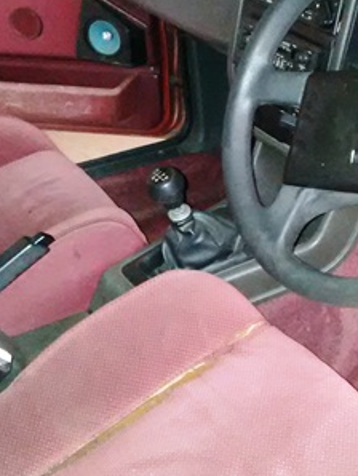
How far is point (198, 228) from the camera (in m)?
1.180
